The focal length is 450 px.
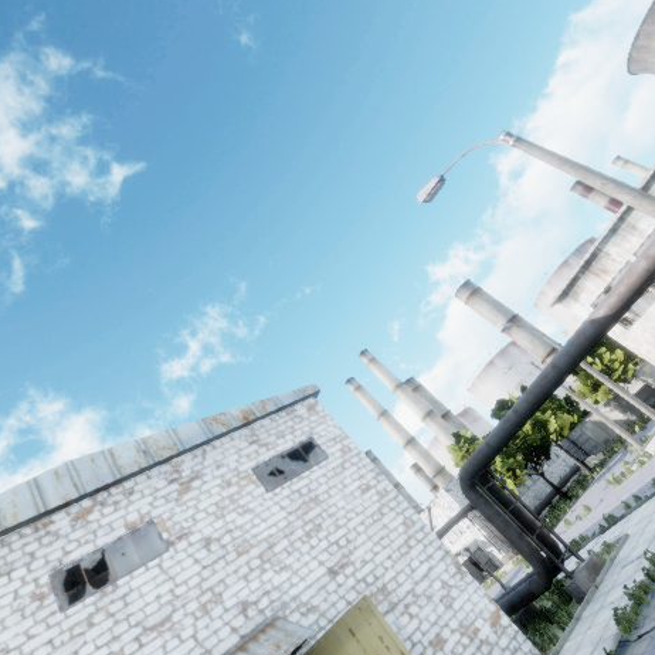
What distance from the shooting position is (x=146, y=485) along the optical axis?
1403 cm

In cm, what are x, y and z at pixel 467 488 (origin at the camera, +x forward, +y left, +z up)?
(1841, -530, -625)

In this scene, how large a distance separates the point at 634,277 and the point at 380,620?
10952 mm

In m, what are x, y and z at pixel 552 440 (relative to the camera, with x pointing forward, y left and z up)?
(46.56, -21.52, -10.93)

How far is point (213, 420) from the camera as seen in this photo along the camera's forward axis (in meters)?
16.3

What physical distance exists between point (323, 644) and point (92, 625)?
5.73 metres

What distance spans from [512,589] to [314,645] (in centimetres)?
1119

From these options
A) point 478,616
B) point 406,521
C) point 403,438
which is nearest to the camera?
point 478,616

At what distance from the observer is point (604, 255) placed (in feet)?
100

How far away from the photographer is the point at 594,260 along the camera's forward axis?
31.1 m

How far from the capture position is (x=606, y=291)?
33.8m

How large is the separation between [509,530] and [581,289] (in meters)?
20.4

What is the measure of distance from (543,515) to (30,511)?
48676mm

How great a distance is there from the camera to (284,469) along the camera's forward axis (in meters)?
21.5

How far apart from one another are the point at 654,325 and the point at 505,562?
24.1 m

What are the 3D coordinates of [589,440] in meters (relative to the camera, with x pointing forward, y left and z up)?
(57.67, -30.88, -13.44)

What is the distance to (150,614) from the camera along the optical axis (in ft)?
38.1

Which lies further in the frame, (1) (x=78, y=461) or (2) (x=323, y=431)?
(2) (x=323, y=431)

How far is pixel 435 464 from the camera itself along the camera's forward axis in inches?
2868

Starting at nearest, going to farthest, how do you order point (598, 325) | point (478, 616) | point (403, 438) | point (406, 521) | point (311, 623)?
point (311, 623)
point (598, 325)
point (478, 616)
point (406, 521)
point (403, 438)

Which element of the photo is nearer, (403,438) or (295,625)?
(295,625)

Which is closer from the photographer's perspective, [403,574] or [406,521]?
[403,574]

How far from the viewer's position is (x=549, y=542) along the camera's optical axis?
17783 millimetres
